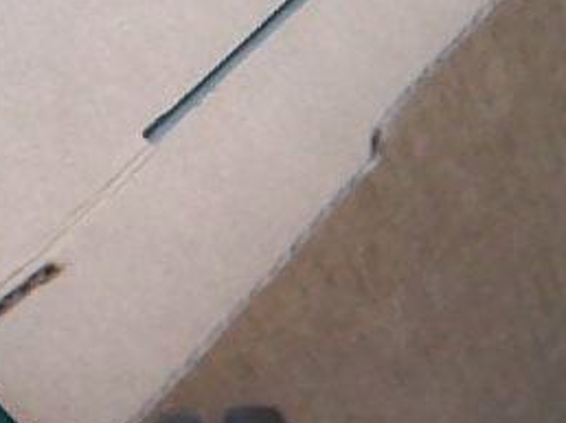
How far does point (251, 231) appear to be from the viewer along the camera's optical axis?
0.750 ft

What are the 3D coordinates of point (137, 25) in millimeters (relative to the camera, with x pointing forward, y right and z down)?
(237, -32, -41)

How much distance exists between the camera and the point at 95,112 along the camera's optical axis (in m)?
0.230

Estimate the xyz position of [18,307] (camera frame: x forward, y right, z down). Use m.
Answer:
(0.218, -0.054, 0.020)

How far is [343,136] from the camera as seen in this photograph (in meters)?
0.237

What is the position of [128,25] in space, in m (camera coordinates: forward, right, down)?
(0.237, -0.034, -0.041)

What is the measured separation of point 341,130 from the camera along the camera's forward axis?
23.8 centimetres

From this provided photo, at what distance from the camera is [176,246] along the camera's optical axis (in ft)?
0.739

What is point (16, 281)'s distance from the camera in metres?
0.218

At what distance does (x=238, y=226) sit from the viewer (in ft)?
0.749

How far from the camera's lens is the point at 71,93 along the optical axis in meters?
0.230

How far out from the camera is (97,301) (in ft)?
0.721

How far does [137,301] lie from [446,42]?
9.0 centimetres
